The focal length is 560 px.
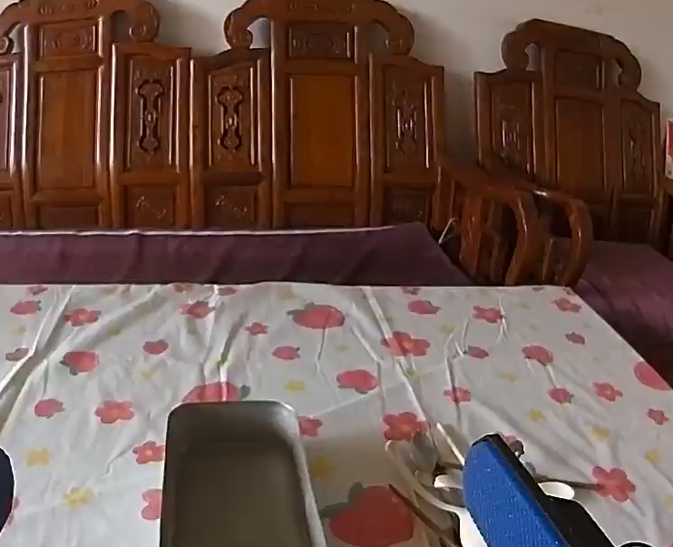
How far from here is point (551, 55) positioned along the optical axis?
153.7cm

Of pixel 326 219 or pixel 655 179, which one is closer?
pixel 326 219

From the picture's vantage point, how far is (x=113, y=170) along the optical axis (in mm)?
1427

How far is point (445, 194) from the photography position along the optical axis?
59.14 inches

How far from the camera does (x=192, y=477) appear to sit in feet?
1.61

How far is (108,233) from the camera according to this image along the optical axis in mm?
1392

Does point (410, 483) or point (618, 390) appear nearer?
point (410, 483)

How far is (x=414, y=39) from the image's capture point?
1523 mm

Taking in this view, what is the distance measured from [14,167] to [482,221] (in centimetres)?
126.4

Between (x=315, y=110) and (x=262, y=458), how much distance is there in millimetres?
1143

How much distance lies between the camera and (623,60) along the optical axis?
156.6cm

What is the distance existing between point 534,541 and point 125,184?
1.51m

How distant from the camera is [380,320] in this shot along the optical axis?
0.82m

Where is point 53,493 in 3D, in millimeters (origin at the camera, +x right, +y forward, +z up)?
(-258, 443, -208)

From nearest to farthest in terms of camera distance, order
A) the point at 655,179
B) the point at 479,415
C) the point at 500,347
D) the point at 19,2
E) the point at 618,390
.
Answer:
the point at 479,415 → the point at 618,390 → the point at 500,347 → the point at 19,2 → the point at 655,179

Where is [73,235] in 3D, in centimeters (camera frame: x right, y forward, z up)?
(-69.3, 135.9, 10.5)

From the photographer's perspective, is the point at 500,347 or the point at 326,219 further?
the point at 326,219

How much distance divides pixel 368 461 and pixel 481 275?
2.589ft

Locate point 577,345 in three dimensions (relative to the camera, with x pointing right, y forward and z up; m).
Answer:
(0.372, 0.795, -0.105)

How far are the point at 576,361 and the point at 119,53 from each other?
4.390 ft

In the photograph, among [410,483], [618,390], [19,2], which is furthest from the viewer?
[19,2]

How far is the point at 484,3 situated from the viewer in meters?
1.51

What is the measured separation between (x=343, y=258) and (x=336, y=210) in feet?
0.83
